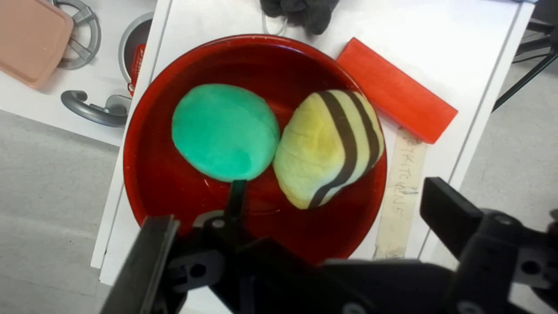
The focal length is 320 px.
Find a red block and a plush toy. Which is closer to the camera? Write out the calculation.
Red block: pixel (397, 89), depth ≈ 22.5 cm
Plush toy: pixel (318, 148), depth ≈ 16.4 cm
Depths: 16.4 < 22.5
Closer: plush toy
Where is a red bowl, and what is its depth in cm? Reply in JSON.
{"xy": [143, 191], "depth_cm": 19.3}
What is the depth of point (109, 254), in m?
0.258
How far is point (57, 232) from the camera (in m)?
1.129
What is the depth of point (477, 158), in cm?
109.2
